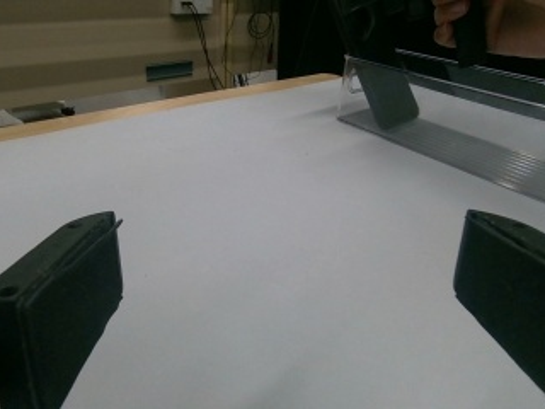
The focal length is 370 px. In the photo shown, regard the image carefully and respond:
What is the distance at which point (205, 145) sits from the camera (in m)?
0.361

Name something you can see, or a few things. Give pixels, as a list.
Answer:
- clear plastic stand [474, 145]

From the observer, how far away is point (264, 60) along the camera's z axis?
178.5 centimetres

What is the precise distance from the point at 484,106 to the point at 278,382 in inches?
11.79

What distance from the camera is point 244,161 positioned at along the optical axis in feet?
1.113

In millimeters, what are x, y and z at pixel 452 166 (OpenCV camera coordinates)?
(171, -37, 364)

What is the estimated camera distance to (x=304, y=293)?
208mm

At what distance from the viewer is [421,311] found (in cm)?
20.5

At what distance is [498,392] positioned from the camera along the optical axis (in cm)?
16.9

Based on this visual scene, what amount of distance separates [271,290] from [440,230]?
0.138 meters

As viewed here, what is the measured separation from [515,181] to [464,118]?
0.070 metres

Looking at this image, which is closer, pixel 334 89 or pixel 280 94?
pixel 280 94

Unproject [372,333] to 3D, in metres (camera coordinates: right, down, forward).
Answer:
(0.050, 0.065, 0.189)

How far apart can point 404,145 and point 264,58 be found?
1.535 meters

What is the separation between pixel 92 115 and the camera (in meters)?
0.458

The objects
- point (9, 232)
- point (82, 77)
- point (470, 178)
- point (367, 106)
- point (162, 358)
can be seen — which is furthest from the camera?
point (82, 77)

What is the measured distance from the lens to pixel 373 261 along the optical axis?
0.237 m

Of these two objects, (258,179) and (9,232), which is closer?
(9,232)
